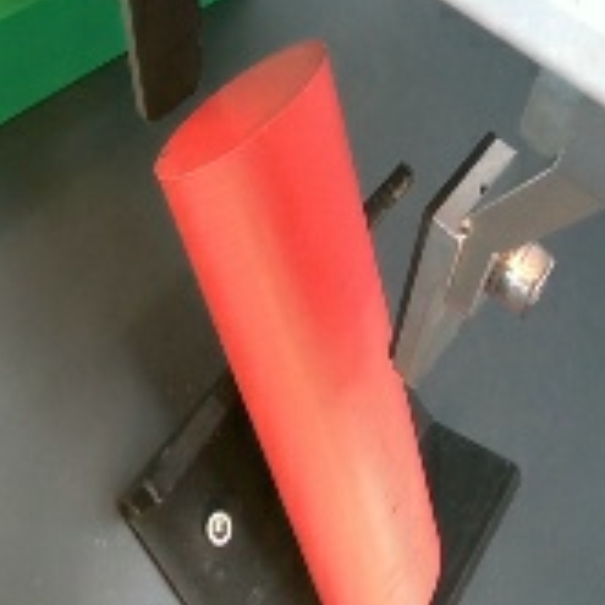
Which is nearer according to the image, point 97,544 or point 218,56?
point 97,544

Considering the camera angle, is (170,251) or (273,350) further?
(170,251)

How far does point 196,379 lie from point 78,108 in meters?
0.10

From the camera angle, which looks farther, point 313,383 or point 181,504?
point 181,504

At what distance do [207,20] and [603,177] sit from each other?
0.22 m

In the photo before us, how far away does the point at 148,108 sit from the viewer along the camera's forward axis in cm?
15.0

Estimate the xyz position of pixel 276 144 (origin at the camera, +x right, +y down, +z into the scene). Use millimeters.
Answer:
(-6, -27, 129)

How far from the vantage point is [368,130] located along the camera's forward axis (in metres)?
0.30

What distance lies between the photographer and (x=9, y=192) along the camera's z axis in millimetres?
219

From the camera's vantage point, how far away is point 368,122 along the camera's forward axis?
30.0cm

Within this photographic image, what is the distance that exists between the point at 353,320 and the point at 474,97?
0.713 feet

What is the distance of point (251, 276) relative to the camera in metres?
0.14

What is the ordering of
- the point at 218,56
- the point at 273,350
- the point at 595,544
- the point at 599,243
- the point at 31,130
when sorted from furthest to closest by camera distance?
the point at 599,243 → the point at 595,544 → the point at 218,56 → the point at 31,130 → the point at 273,350

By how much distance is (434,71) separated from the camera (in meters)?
0.33

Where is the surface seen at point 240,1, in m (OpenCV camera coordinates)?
(-0.032, -0.113, 0.285)

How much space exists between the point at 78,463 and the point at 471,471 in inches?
6.24

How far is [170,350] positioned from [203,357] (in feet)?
0.05

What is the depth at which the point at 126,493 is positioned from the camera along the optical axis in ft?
0.64

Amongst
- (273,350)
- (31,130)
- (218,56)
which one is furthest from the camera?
(218,56)

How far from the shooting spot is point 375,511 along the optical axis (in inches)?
7.08

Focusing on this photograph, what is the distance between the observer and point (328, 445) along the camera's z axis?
0.16 metres

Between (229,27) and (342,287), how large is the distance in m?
0.17

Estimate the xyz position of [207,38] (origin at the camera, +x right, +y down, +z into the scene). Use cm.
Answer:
(-4.6, -9.5, 27.3)
